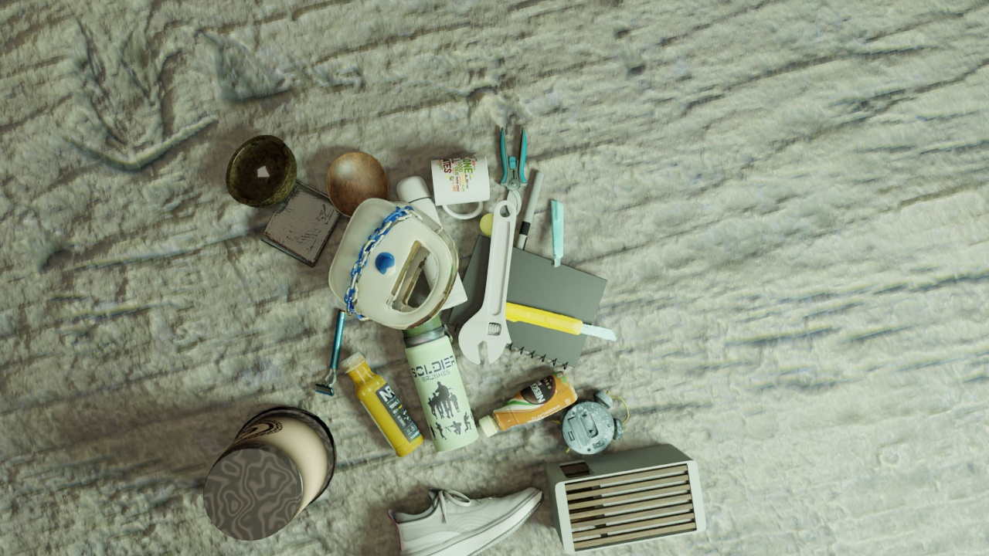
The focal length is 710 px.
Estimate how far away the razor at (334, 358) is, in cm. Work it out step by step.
Edges: (337, 311), (324, 394)
True size across the view ≈ 14.3 cm
Size in the image = sqrt((337 - 324)^2 + (394 - 311)^2) = 84 px
Depth = focal length * true size / size in the image = 710 * 14.3 / 84 = 120.9 cm
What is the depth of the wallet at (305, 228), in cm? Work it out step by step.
Edges: (319, 191), (285, 253)
True size across the view ≈ 11.8 cm
Size in the image = sqrt((319 - 285)^2 + (253 - 191)^2) = 71 px
Depth = focal length * true size / size in the image = 710 * 11.8 / 71 = 118.0 cm
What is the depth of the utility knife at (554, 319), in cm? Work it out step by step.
Edges: (505, 311), (614, 333)
True size across the view ≈ 18.8 cm
Size in the image = sqrt((614 - 505)^2 + (333 - 311)^2) = 111 px
Depth = focal length * true size / size in the image = 710 * 18.8 / 111 = 120.3 cm
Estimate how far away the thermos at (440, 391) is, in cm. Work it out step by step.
Edges: (421, 324), (458, 448)
True size across the view ≈ 21.5 cm
Size in the image = sqrt((458 - 421)^2 + (448 - 324)^2) = 129 px
Depth = focal length * true size / size in the image = 710 * 21.5 / 129 = 118.3 cm
